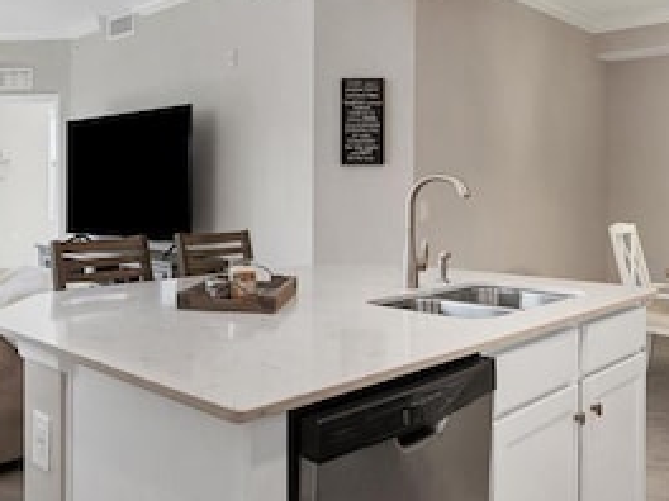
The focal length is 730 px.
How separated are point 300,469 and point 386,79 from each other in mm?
3521

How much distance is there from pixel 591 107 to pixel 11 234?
5723 mm

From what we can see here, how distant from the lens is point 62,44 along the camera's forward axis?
6.40 metres

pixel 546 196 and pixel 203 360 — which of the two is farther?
pixel 546 196

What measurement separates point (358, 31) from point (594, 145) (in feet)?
9.89

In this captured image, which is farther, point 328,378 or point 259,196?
point 259,196

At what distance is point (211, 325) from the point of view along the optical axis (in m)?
1.82

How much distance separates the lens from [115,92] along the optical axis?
5906 mm

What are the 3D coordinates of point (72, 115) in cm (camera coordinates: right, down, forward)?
(-242, -125, 638)

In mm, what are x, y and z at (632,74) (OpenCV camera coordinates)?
(2560, -1568, 6717)

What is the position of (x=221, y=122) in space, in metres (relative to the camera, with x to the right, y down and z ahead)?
(-0.81, -0.90, 5.01)

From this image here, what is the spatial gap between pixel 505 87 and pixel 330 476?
444cm

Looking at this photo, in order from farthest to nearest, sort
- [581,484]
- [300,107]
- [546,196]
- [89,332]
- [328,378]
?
1. [546,196]
2. [300,107]
3. [581,484]
4. [89,332]
5. [328,378]

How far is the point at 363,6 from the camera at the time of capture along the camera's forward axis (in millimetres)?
4437

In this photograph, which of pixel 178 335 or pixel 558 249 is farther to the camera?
pixel 558 249

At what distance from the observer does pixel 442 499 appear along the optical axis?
1575 mm

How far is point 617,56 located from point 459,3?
235 centimetres

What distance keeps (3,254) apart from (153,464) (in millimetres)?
6689

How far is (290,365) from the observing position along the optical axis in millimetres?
1416

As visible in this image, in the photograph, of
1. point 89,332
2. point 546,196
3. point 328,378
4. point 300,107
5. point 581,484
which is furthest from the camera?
point 546,196

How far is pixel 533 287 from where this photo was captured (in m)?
2.62

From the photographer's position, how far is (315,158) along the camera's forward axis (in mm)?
4476

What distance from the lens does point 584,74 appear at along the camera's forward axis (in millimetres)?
6385
